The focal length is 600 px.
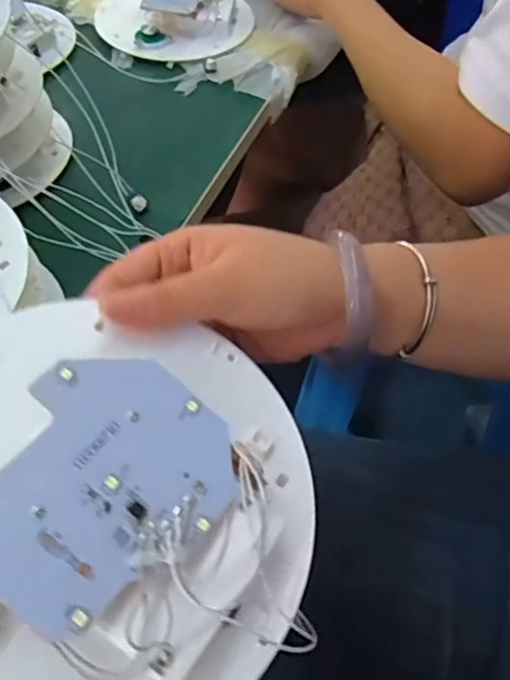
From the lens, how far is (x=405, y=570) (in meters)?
0.384

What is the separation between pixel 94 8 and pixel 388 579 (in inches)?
22.03

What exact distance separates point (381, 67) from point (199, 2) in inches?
7.97

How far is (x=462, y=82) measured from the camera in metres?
0.409

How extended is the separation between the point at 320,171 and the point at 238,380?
70.7cm

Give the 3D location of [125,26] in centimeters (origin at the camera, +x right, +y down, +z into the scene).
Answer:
(-12.0, -29.4, 54.4)

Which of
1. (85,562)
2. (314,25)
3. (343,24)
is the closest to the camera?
(85,562)

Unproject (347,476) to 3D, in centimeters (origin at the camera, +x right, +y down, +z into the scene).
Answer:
(6.1, 8.6, 39.9)

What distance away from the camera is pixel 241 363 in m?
0.259

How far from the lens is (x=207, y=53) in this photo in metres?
0.544

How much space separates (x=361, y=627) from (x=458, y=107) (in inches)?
13.91

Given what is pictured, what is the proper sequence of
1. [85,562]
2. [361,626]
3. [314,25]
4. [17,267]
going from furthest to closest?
[314,25]
[361,626]
[17,267]
[85,562]

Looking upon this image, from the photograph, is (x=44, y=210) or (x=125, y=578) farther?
(x=44, y=210)

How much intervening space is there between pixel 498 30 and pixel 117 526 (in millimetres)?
382

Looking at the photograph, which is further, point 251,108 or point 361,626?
point 251,108

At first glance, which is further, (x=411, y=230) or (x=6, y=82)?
(x=411, y=230)

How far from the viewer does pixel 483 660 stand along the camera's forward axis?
1.236 feet

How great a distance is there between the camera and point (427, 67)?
424mm

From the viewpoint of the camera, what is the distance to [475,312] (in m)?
0.295

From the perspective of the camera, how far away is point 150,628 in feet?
0.619

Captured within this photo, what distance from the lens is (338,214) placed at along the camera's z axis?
2.128 feet

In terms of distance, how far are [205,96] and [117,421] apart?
0.385 meters

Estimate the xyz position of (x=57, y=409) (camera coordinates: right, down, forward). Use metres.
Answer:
(-0.062, 0.021, 0.203)
